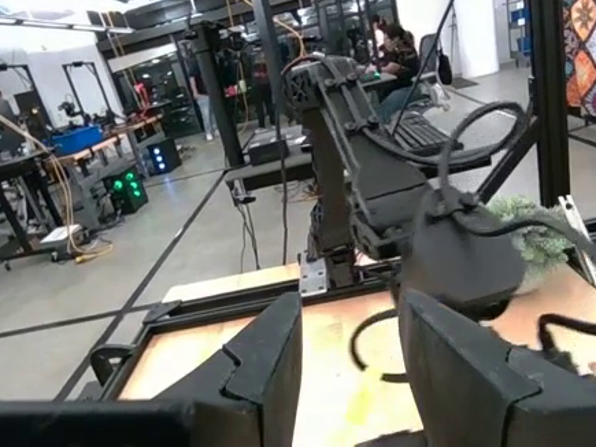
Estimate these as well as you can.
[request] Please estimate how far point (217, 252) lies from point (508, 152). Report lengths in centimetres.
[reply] Around 286.1 centimetres, point to point.
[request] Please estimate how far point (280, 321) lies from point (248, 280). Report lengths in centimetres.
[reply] Around 83.7 centimetres, point to point.
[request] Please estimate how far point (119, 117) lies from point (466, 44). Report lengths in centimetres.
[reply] Around 420.8 centimetres, point to point.
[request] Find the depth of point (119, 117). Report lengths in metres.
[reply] About 5.299 metres from the camera.
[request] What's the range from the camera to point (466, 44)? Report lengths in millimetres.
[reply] Looks like 5222 millimetres.
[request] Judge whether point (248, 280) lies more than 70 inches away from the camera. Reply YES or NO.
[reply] NO.
